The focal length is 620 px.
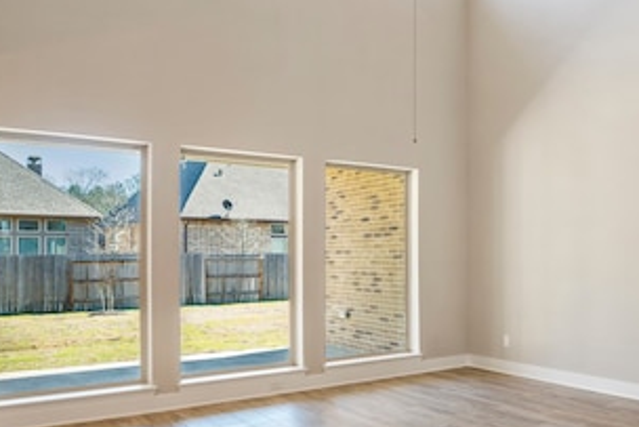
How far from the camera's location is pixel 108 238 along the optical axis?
224 inches

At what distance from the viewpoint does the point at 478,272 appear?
6979 millimetres

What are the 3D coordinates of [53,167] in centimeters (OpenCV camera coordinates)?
(-201, -34, 552)

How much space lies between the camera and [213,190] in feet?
19.8

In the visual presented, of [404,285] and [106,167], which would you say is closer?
[106,167]

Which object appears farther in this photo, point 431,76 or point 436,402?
point 431,76

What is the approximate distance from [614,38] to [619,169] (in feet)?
4.01

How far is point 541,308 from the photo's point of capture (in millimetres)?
6079

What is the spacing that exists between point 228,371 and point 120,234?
1514mm

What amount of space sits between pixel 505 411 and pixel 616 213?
208cm

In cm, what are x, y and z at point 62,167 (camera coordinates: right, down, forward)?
(-195, -34, 554)

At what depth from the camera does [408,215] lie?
274 inches

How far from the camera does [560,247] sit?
589cm

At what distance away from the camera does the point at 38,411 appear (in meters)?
5.17

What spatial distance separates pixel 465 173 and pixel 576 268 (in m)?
1.98

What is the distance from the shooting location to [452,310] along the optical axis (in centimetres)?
701

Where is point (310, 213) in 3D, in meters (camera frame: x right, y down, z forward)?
(-0.05, 0.01, 6.31)

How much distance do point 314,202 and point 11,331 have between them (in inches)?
105

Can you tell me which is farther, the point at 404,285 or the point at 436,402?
the point at 404,285

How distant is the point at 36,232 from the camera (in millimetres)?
5443

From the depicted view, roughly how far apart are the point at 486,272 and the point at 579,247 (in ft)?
4.52
